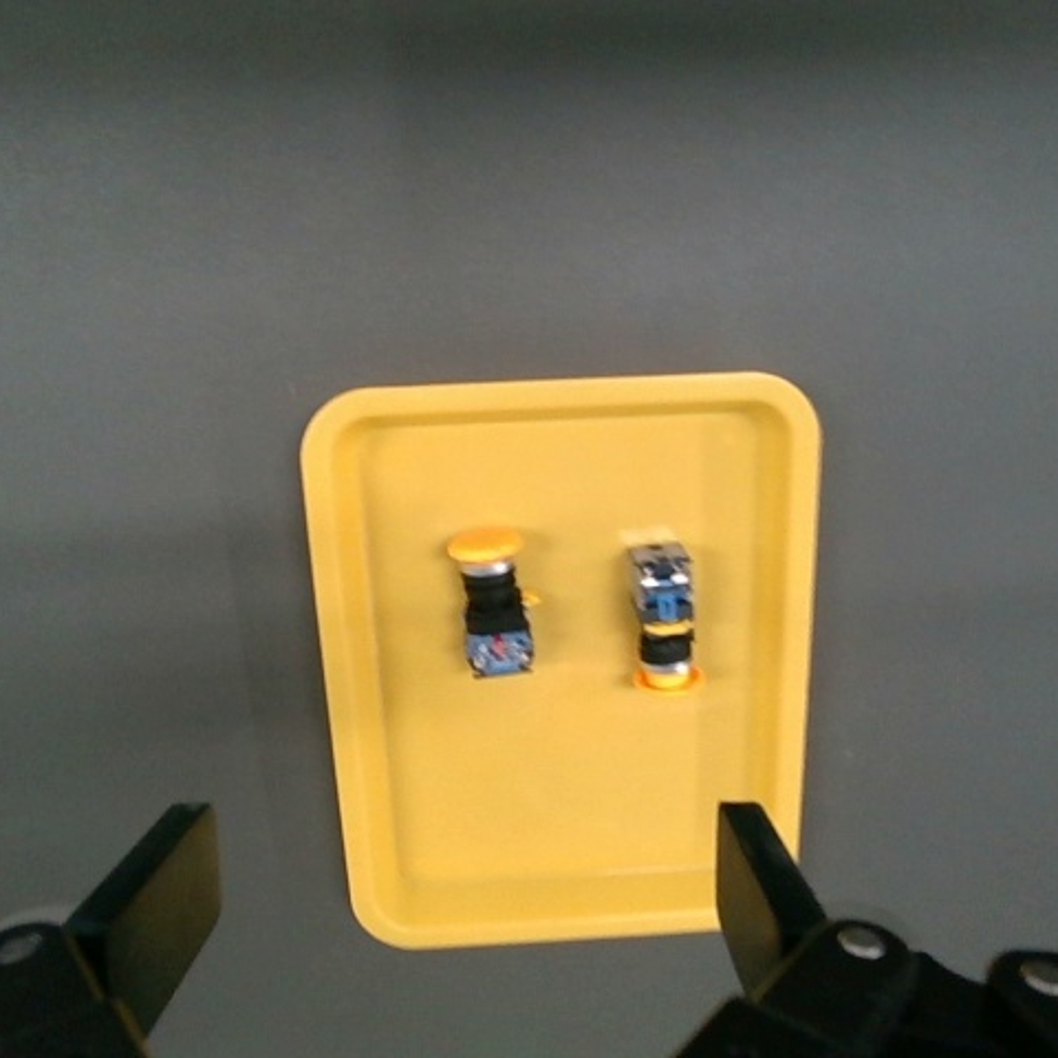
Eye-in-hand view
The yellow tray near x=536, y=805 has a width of 0.265 meters.
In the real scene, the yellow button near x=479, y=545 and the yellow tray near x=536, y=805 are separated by 0.178 meters, point to point.
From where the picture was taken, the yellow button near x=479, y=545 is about 0.446 meters away.
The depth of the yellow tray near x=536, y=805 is 0.518 meters.
